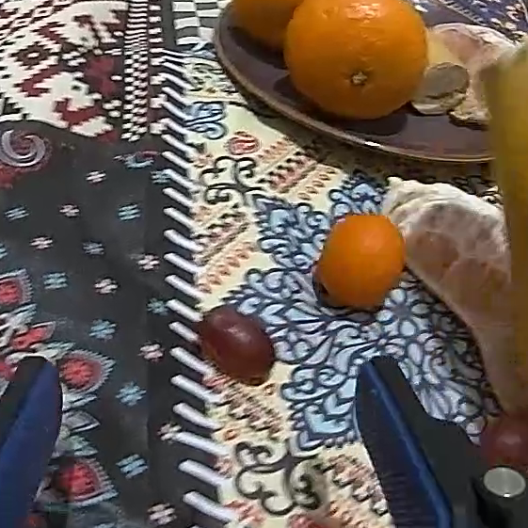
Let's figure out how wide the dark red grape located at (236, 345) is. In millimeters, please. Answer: About 27 mm.
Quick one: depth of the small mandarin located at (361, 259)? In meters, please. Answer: I'd estimate 0.195 m.
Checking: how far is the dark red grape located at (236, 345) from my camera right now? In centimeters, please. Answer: The dark red grape located at (236, 345) sits about 17.7 cm away.
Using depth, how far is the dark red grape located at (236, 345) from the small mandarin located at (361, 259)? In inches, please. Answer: Around 2.1 in, point to point.
